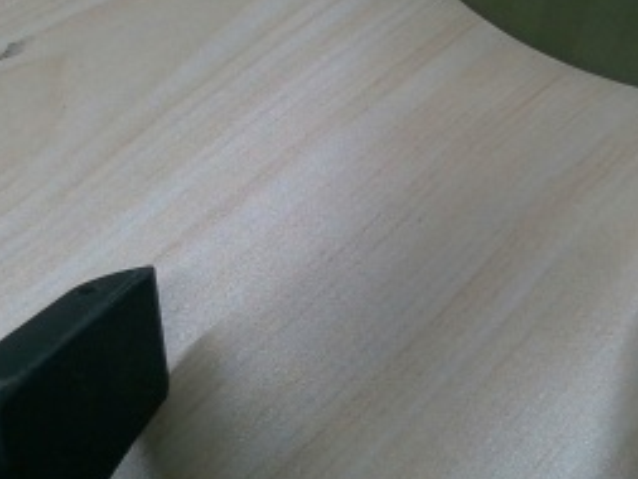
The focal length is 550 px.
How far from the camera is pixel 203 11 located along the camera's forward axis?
0.143 metres

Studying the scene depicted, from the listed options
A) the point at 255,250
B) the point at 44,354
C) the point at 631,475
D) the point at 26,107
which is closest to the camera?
the point at 44,354

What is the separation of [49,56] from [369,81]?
0.078 m

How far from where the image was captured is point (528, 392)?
0.300 ft

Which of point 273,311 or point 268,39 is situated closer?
point 273,311

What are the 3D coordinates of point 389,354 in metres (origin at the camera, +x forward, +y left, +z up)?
(0.097, -0.013, -0.021)

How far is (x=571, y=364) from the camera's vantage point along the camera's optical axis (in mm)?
93

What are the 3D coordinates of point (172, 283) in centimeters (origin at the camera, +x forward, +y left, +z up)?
(10.8, 2.8, -0.8)

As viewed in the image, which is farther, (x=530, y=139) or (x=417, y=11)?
(x=417, y=11)

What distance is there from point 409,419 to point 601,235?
53 mm

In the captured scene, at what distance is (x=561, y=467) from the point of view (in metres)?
0.085

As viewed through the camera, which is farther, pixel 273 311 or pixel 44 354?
pixel 273 311

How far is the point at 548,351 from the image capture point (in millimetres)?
94

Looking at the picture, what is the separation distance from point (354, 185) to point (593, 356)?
5.7 cm

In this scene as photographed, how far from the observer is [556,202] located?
0.355ft

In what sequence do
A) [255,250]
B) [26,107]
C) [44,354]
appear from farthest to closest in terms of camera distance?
[26,107] > [255,250] > [44,354]

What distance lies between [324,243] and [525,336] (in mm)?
42

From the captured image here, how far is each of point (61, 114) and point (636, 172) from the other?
12.8cm

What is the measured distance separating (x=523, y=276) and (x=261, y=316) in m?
0.050

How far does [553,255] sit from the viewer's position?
0.338 ft

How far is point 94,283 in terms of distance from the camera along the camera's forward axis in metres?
0.081

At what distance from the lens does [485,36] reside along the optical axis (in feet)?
0.432

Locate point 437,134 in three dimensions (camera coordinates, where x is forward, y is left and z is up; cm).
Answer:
(11.9, -2.6, 2.3)
